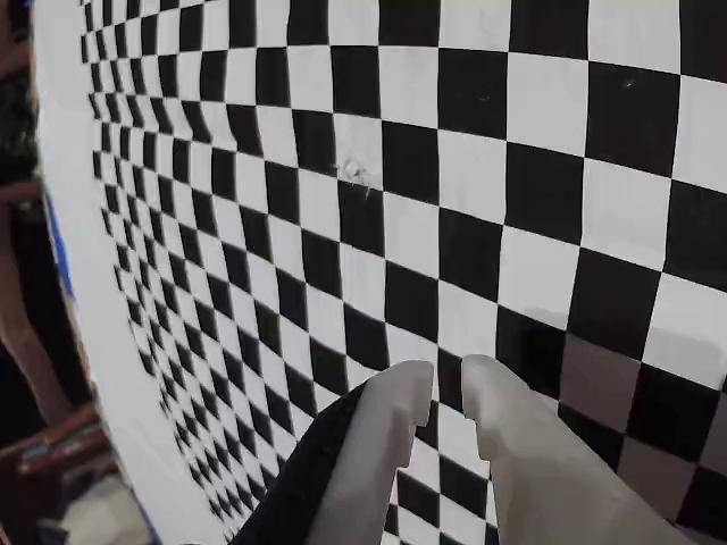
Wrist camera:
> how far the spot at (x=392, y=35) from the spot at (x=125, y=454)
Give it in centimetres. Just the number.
62.2
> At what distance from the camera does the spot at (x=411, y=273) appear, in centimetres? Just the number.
17.2
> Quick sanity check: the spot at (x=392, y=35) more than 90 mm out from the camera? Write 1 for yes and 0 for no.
1
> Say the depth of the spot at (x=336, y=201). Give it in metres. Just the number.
0.186
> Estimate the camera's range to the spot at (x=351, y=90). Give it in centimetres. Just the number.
16.6
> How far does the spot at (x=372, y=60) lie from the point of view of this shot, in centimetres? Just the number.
15.7
